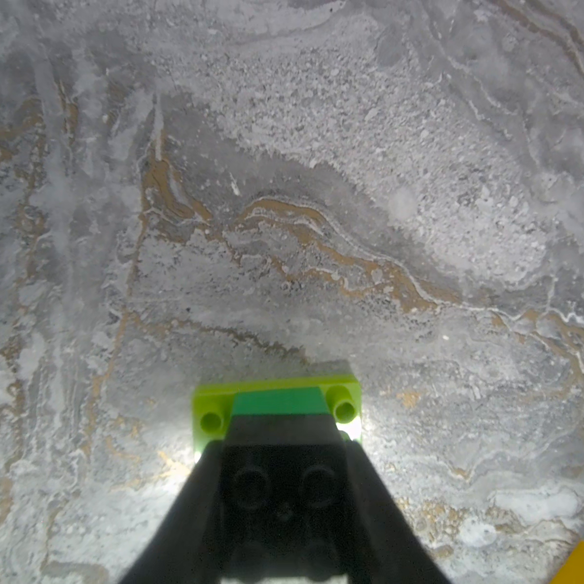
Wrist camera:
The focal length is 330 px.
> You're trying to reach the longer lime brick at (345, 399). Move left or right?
Right
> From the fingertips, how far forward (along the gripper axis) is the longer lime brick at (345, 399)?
1 inch
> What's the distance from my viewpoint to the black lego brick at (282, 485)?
3 inches
